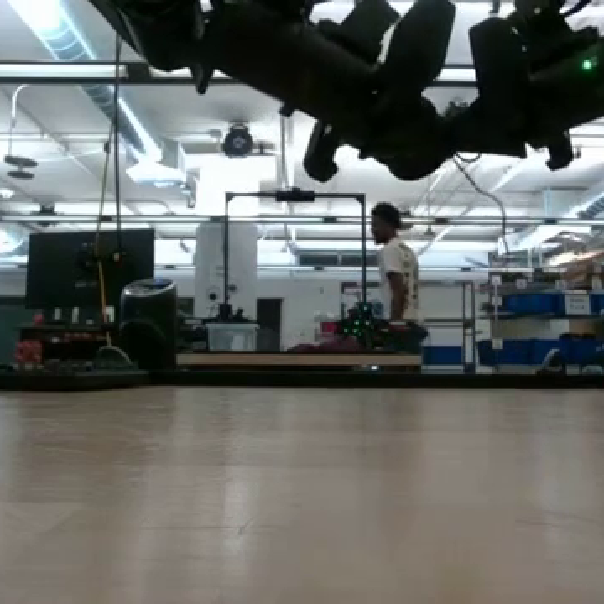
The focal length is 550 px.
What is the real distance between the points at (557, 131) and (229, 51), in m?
0.264
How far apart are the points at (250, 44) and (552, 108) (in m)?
0.232
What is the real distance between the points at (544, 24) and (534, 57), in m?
0.024
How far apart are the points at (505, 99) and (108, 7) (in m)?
0.290
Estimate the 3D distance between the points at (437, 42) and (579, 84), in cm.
13.1
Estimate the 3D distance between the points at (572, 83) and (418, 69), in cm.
13.9
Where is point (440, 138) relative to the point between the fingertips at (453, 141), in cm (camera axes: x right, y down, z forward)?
-1.6, 0.2, -1.7
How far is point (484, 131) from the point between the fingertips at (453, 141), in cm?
2.5
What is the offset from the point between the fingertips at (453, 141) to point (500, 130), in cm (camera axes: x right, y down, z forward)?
2.7, 0.1, -3.3
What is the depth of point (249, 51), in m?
0.384
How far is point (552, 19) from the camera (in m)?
0.414
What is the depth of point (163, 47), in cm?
40.3
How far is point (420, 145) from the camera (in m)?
0.450
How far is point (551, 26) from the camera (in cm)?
41.3
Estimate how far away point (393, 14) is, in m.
0.430
